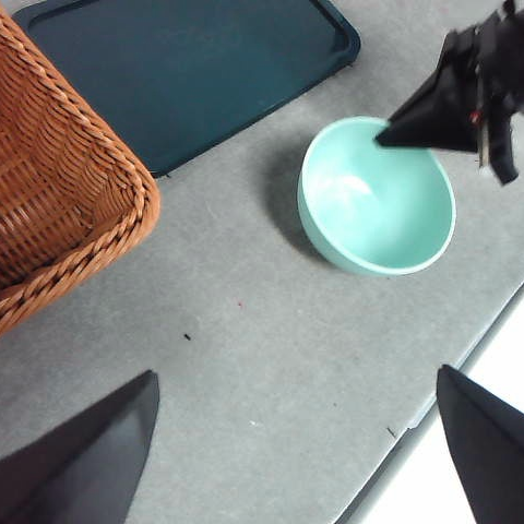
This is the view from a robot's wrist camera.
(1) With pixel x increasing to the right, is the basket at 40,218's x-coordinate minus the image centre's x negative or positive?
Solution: Negative.
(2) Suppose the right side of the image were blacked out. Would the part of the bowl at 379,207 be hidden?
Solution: Yes.
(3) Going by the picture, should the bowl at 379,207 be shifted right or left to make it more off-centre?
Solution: Right.
